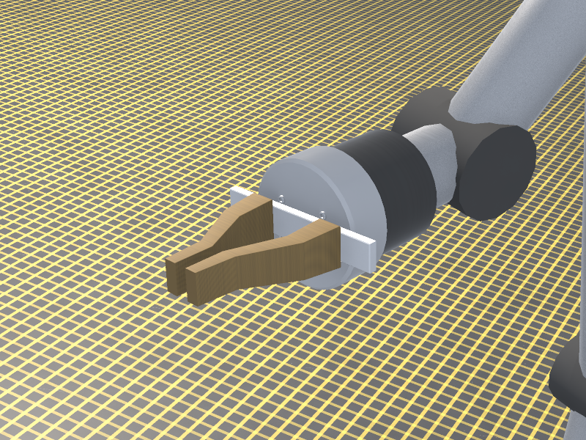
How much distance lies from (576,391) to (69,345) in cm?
49.0

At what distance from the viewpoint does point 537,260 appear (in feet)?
4.625

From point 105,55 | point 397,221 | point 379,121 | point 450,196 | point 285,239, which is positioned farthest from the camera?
point 105,55

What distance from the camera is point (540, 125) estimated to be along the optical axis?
1.836 metres

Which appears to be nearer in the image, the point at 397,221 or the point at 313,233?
the point at 313,233

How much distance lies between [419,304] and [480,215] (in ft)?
1.712

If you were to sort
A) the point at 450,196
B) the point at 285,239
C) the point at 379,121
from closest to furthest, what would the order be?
the point at 285,239 → the point at 450,196 → the point at 379,121

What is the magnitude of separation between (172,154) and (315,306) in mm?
414

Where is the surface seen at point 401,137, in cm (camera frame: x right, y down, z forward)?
(6.7, -5.1, 71.7)

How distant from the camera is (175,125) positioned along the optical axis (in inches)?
65.48

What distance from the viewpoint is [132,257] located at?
130.1 centimetres

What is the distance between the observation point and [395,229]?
695 millimetres

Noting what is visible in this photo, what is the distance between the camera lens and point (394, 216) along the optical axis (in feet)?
2.262

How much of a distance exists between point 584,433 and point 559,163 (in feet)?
2.694

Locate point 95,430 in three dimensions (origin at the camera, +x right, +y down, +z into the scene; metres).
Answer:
(-0.173, 0.184, 1.016)

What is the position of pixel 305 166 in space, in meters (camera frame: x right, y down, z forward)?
(0.007, -0.031, 0.671)

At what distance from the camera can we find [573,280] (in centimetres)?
137.4

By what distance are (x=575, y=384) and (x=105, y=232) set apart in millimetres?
625

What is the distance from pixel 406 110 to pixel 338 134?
91.9 centimetres

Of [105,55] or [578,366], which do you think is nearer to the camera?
[578,366]

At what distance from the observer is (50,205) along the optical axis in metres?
1.393

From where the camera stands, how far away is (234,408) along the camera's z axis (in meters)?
1.068

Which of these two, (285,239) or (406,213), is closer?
(285,239)
